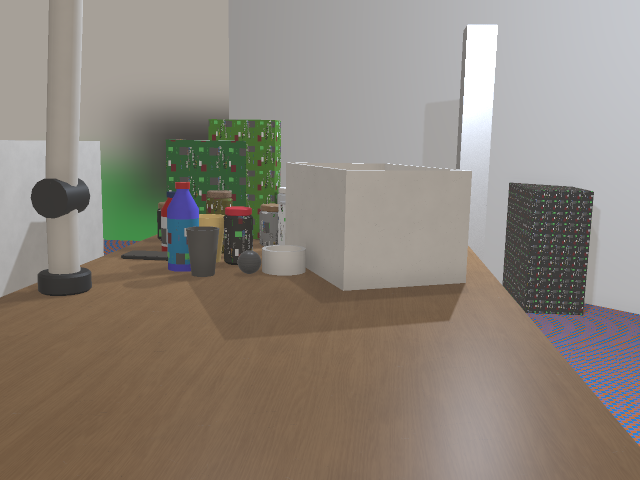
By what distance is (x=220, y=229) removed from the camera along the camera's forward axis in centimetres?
136.9

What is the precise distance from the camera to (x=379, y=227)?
1.147 metres

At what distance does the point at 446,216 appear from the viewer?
3.906 feet

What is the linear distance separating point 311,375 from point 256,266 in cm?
55.3

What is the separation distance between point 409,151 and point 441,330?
13.997 ft

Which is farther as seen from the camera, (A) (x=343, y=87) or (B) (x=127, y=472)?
(A) (x=343, y=87)

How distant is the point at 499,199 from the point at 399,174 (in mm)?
3548

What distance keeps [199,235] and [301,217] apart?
25.0cm

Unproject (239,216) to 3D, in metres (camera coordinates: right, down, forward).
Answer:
(-0.173, -0.051, 1.339)

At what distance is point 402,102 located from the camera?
506.0cm

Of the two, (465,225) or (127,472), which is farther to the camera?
(465,225)

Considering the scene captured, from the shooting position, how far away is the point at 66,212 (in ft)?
3.451

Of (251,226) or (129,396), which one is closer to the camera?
(129,396)

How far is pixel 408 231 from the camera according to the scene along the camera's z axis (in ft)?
3.832

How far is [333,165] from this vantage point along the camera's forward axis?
1494mm

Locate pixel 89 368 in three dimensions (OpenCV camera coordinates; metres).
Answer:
(-0.271, 0.151, 0.731)

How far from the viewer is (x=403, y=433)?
58.2 cm
